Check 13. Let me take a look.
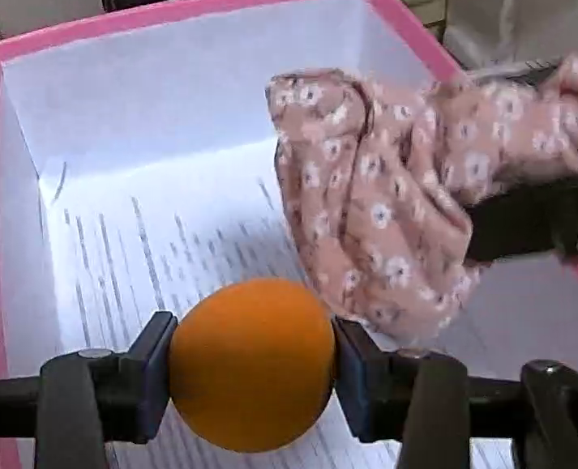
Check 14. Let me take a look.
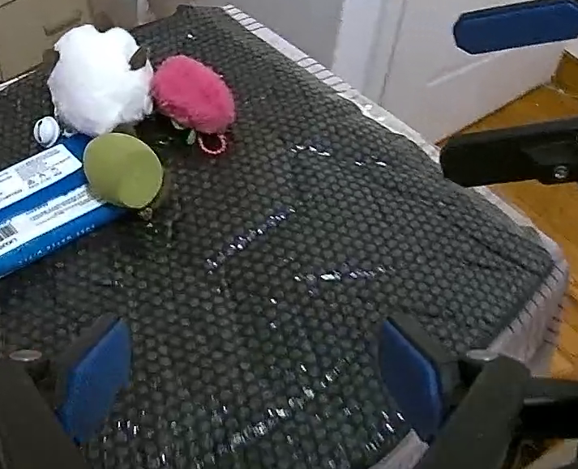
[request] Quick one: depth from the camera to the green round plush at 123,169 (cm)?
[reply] 32.9 centimeters.
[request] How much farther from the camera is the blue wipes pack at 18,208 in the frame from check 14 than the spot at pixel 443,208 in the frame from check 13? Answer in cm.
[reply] 21.1 centimeters.
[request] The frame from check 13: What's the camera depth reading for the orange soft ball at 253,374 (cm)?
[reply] 12.5 centimeters.
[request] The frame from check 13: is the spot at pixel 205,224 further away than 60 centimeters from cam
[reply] No.
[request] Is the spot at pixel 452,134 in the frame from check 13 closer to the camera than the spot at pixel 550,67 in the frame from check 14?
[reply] Yes.
